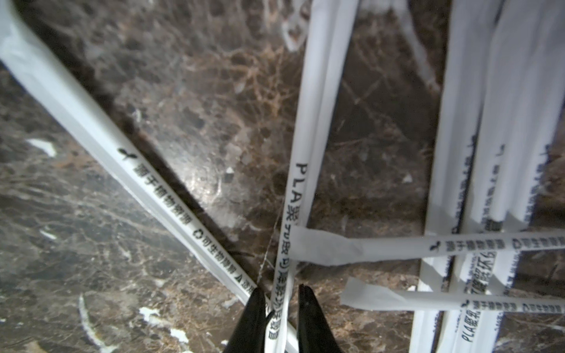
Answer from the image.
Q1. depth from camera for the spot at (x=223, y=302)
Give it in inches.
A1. around 4.3 inches

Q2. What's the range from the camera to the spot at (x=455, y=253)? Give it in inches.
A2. around 3.1 inches

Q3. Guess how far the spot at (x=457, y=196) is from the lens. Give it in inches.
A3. around 3.2 inches

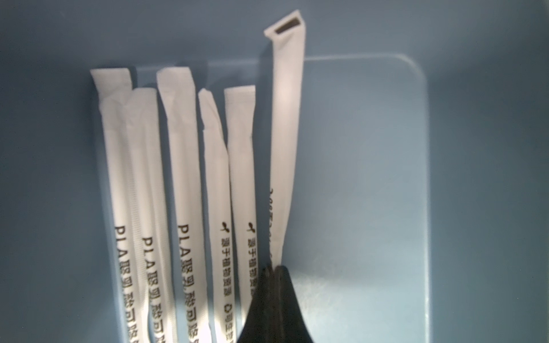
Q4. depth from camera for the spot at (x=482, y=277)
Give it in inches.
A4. around 3.4 inches

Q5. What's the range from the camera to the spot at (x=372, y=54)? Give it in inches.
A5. around 3.7 inches

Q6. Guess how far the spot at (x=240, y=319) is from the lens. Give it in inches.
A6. around 3.9 inches

